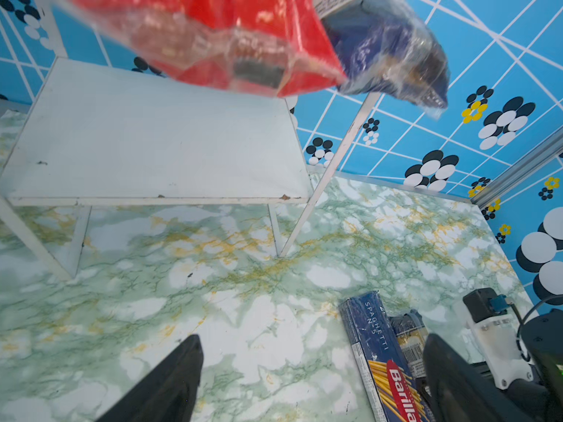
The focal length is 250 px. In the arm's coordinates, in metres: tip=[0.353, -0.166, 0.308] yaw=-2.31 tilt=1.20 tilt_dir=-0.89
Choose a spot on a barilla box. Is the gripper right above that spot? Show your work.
Barilla box: pixel (405, 420)
Going straight down, the gripper lands at: (222, 405)
Error right in the picture ≈ 0.234 m
Error up in the picture ≈ -0.015 m
Picture right, in the arm's axes = (cos(yaw), sin(yaw)) = (cos(-2.31), sin(-2.31)) = (-0.674, -0.739)
Picture up, in the arm's axes = (-sin(yaw), cos(yaw)) = (0.739, -0.674)
Move = error right × picture right + error up × picture up = 0.234 × (-0.674, -0.739) + (-0.015) × (0.739, -0.674) = (-0.169, -0.163) m
Target = tip + move = (0.353, -0.166) + (-0.169, -0.163) = (0.184, -0.329) m
Length of the move = √((-0.169)² + (-0.163)²) = 0.235 m
Lined up (within 0.02 m)? 0.235 ≥ 0.02, so no
